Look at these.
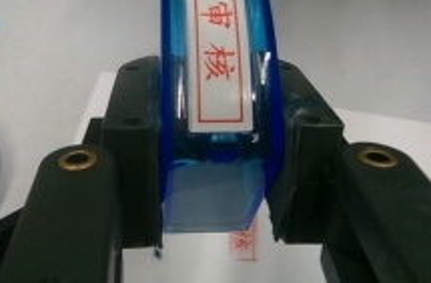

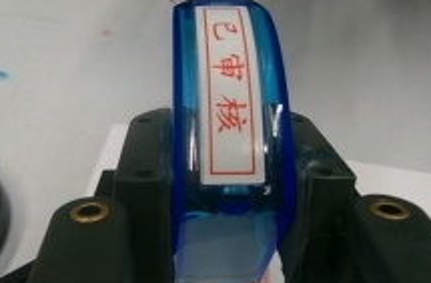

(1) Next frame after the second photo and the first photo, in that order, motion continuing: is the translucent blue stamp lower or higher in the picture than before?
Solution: higher
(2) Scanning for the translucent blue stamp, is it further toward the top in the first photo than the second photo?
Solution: yes
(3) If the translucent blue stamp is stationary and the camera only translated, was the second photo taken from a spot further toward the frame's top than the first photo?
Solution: yes
